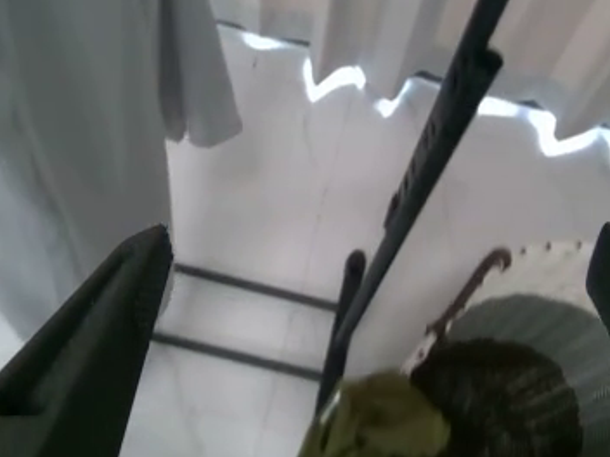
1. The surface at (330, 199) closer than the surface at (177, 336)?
no
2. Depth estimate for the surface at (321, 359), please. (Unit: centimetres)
107.6 cm
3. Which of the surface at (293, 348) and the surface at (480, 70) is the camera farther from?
the surface at (293, 348)
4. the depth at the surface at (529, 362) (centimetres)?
96.4 cm
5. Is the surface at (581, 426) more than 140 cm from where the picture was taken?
no
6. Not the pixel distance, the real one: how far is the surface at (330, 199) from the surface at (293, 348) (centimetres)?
34.6 cm
